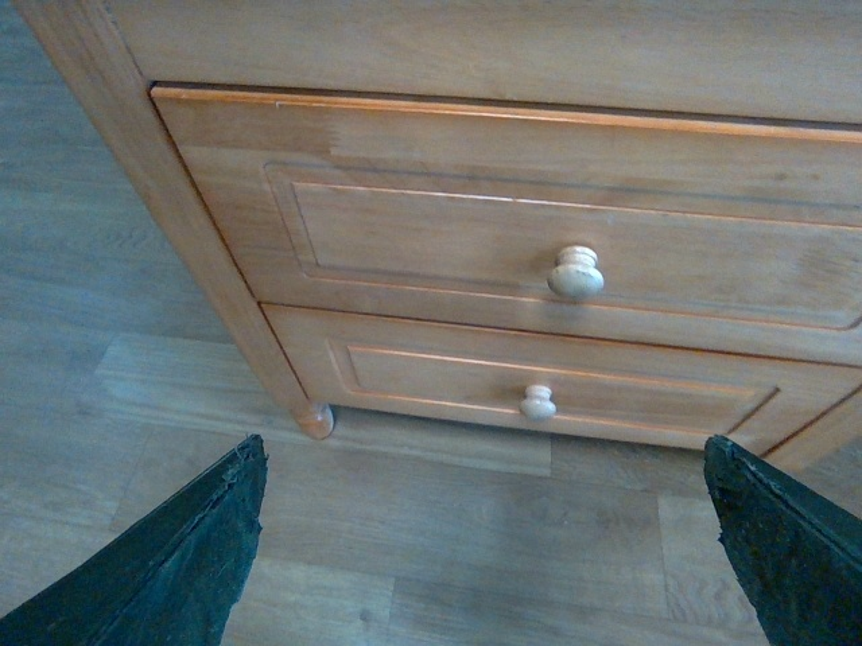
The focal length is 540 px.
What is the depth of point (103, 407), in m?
0.59
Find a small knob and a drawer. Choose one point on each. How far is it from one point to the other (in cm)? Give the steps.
Small knob: pixel (538, 401), depth ≈ 35.8 cm
Drawer: pixel (445, 236), depth ≈ 25.6 cm
Difference across the image ≈ 11.3 cm
Depth difference = 35.8 − 25.6 = 10.2 cm
Total distance = √(difference across the image² + depth difference²) = √(11.3² + 10.2²) = 15.2 cm
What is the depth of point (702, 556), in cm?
47.8
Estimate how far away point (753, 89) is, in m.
0.18
